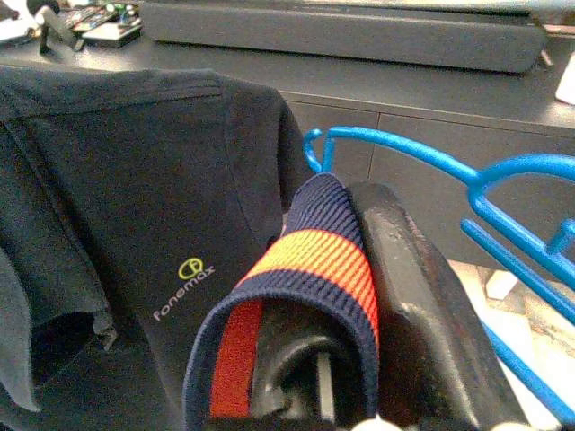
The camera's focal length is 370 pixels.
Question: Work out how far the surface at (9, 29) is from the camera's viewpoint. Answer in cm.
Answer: 82.6cm, roughly.

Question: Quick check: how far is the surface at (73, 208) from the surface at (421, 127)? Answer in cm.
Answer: Around 54.1cm, point to point.

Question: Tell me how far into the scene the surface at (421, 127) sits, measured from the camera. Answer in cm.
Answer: I'd estimate 60.7cm.

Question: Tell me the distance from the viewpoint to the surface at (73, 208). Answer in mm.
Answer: Around 222mm.

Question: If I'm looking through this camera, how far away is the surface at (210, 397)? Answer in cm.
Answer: The camera is 6.8cm from the surface at (210, 397).

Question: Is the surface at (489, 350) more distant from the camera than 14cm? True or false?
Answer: false

